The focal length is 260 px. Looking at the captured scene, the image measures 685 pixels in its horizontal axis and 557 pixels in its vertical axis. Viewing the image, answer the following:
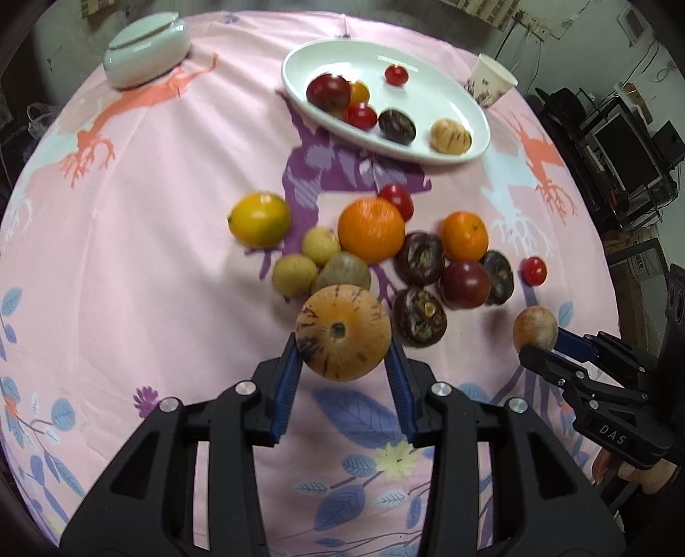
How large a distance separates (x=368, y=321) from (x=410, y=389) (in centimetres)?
3.3

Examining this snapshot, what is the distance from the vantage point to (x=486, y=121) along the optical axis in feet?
0.854

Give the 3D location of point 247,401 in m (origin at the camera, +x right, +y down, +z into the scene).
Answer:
(-0.029, 0.039, 0.070)

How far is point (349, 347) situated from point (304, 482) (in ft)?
0.383

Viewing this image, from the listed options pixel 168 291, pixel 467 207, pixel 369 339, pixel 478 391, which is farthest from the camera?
pixel 467 207

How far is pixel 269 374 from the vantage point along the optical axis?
89mm

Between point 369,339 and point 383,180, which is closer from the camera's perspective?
point 369,339

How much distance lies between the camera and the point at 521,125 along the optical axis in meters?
0.335

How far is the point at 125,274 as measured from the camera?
14.9 centimetres

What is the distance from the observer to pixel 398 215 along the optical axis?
6.89 inches

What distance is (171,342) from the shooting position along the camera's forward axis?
14.6 cm

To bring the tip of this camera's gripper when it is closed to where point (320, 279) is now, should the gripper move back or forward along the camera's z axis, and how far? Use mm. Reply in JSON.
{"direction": "forward", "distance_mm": 26}

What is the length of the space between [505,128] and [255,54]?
39.6 cm

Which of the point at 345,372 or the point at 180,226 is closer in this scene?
the point at 345,372

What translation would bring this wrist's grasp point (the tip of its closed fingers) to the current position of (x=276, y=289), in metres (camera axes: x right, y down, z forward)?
(-0.042, -0.024, 0.035)

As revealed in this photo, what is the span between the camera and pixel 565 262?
0.833 feet

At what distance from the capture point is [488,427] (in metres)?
0.063

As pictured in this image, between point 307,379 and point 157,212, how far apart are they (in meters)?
0.172

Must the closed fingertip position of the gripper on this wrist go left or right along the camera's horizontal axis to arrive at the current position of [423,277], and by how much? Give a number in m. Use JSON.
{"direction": "right", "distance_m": 0.060}

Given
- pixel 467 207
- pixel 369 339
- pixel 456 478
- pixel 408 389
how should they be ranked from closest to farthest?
pixel 456 478 → pixel 408 389 → pixel 369 339 → pixel 467 207

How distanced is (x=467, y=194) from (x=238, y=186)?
0.732ft

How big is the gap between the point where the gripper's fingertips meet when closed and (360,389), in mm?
58

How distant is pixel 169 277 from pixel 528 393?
12.89 inches

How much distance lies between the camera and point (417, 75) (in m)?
0.297

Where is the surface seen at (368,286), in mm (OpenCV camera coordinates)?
(16, 8, 163)

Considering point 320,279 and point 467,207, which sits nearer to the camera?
point 320,279

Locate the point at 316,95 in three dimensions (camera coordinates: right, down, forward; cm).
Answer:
(-2.2, -14.9, 18.5)
